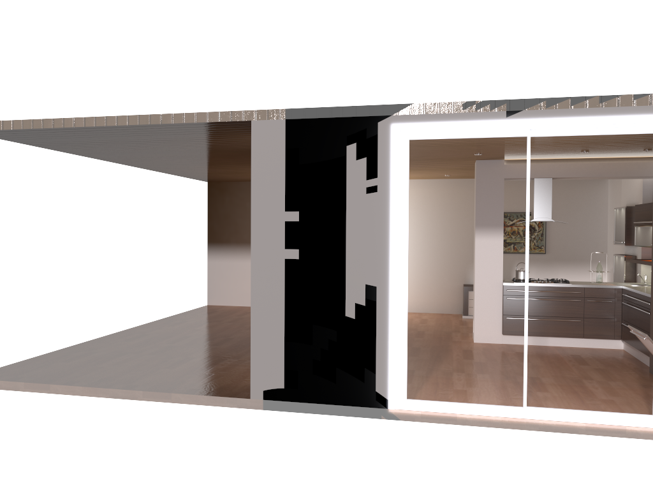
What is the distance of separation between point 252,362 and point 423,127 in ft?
9.03

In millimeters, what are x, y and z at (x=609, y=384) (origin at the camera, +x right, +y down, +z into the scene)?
(3072, 1510, 6129)

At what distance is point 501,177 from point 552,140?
70.8 inches

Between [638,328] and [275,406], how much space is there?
481 cm

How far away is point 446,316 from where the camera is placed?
1096 cm

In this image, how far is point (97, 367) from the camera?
265 inches

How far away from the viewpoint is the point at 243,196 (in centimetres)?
1223

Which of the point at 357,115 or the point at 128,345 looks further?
the point at 128,345

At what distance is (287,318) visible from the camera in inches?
213

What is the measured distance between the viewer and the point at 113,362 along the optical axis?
6.99 meters

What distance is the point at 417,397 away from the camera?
220 inches

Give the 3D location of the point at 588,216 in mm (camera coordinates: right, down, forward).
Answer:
(4980, -540, 10758)

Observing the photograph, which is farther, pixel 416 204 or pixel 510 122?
pixel 416 204

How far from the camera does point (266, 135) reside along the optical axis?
17.8 feet

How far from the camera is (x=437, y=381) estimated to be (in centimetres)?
619

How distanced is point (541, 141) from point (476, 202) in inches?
72.9

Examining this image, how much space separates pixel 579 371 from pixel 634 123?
3.20 metres

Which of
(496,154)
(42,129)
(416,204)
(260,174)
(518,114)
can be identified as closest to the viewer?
(518,114)

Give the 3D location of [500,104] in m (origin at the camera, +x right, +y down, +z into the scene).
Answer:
(1.52, -1.23, 4.96)

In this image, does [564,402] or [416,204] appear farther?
[416,204]

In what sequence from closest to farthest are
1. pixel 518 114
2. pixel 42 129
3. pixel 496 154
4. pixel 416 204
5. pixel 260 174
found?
pixel 518 114 < pixel 260 174 < pixel 42 129 < pixel 496 154 < pixel 416 204

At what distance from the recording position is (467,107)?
5016 mm

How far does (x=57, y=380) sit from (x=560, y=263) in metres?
8.88
